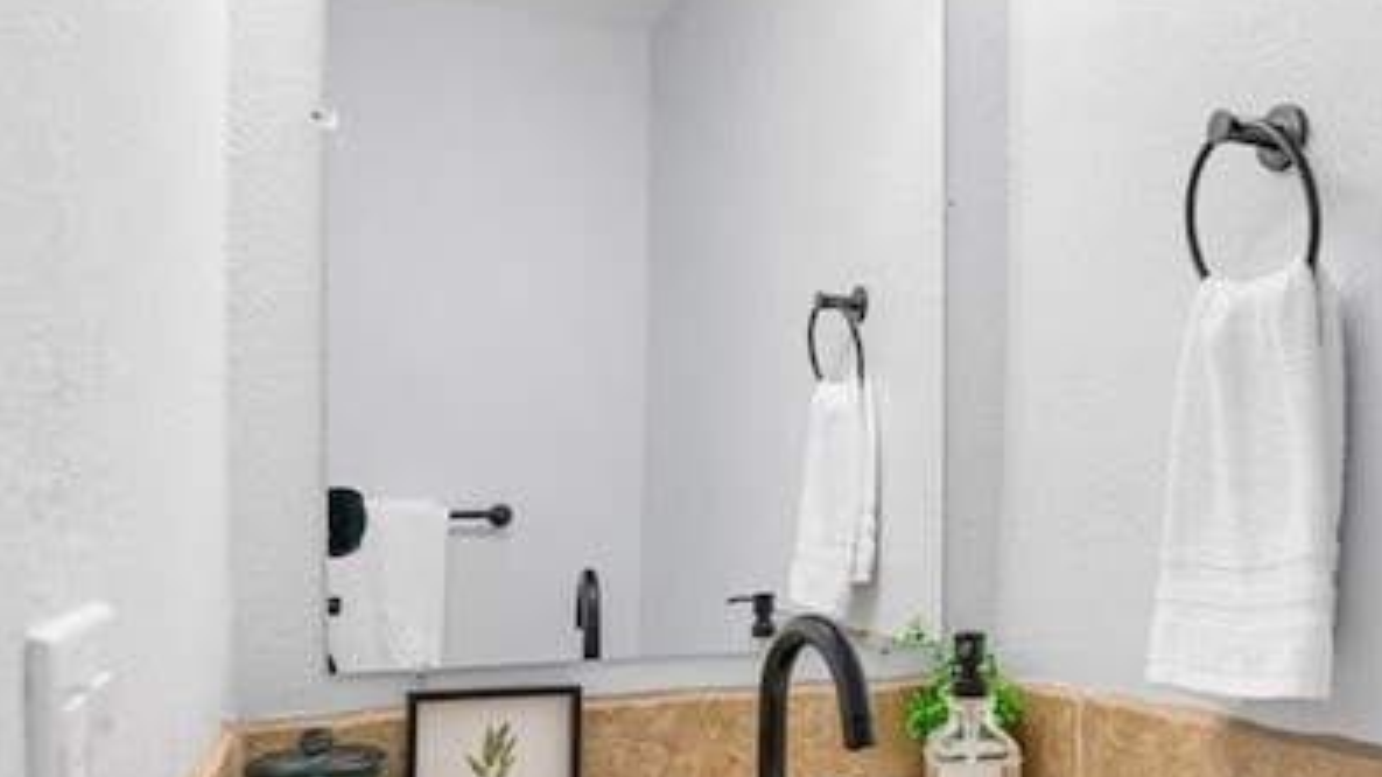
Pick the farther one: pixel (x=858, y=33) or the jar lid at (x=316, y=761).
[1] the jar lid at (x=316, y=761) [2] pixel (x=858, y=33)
2
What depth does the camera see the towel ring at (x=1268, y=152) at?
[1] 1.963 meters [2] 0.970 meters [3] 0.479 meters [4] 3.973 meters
2
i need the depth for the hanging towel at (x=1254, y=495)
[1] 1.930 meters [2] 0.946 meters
2
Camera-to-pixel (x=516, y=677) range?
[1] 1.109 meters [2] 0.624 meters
1
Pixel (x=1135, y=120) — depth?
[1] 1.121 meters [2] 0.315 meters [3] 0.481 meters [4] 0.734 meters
1
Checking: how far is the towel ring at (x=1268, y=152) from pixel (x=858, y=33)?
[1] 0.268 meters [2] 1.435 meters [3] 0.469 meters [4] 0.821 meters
3
